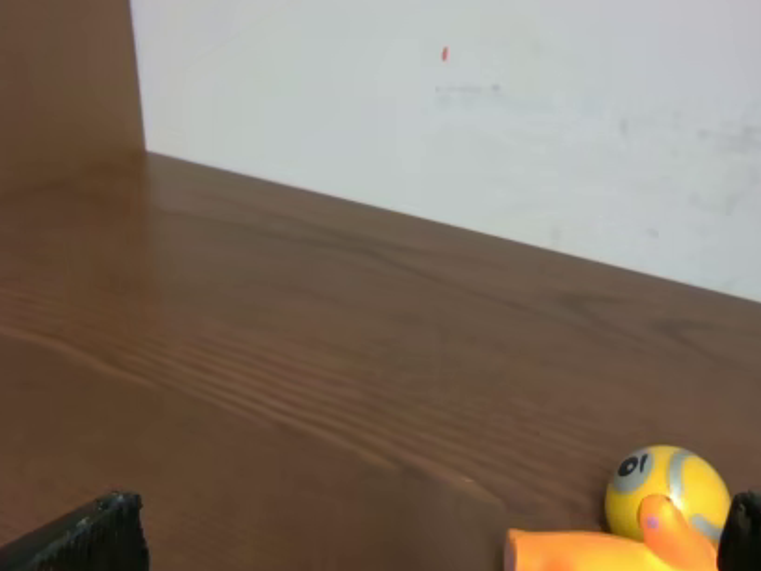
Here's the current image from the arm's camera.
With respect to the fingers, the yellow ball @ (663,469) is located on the right.
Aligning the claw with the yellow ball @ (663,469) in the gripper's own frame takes 11.2 cm to the right and 11.7 cm down.
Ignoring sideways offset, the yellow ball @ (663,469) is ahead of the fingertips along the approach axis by 15.0 cm.
